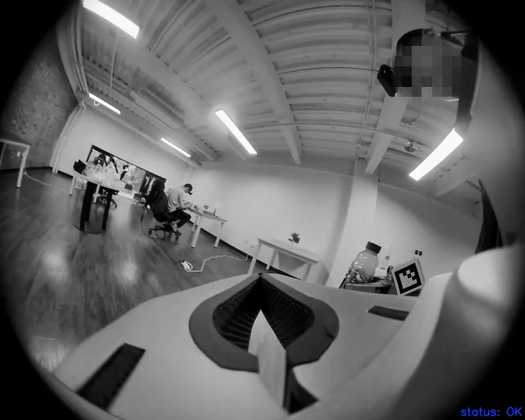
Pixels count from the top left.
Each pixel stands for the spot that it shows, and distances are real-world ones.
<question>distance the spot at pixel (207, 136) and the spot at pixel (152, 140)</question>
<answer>1.9 meters.</answer>
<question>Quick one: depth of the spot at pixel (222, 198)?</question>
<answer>3.5 meters.</answer>
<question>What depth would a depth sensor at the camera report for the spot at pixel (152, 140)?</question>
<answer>2.9 meters.</answer>
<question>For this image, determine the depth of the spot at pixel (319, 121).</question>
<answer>1.6 meters.</answer>
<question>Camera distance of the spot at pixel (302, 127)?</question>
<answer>1.9 meters.</answer>
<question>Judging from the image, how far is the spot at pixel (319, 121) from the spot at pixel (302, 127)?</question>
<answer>0.3 meters.</answer>
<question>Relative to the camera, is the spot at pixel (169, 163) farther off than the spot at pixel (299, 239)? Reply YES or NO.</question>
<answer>YES.</answer>
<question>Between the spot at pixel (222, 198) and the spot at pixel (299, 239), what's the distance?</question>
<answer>2.4 meters.</answer>
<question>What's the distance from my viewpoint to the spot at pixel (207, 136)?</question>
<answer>3.0 meters.</answer>
